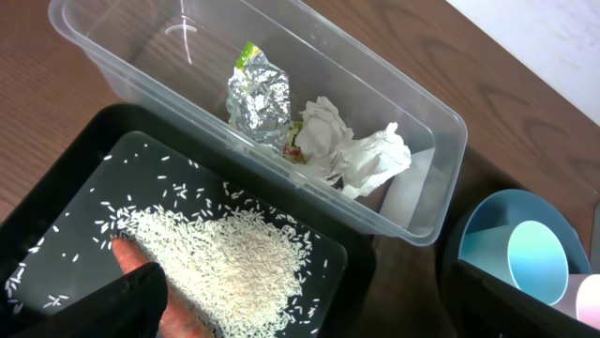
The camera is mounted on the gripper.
Measuring distance in pixels from the image's bottom edge, which of the foil wrapper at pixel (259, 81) or the light-blue cup is farther?

The foil wrapper

If the camera image were flipped horizontally, on which side of the light-blue cup would the foil wrapper appear, left or right?

Right

Interpolating halfway from the foil wrapper toward the light-blue cup, is the new point to the left or right of where you started?

Right

